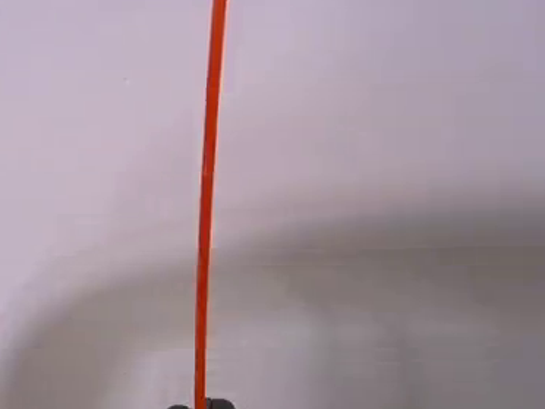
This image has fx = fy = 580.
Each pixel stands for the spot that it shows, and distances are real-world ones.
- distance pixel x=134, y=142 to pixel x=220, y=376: 0.087 metres.
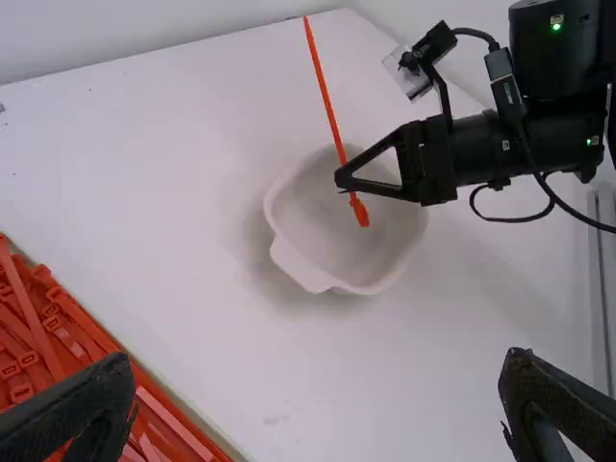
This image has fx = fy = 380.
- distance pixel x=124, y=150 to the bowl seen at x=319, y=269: 0.220 metres.
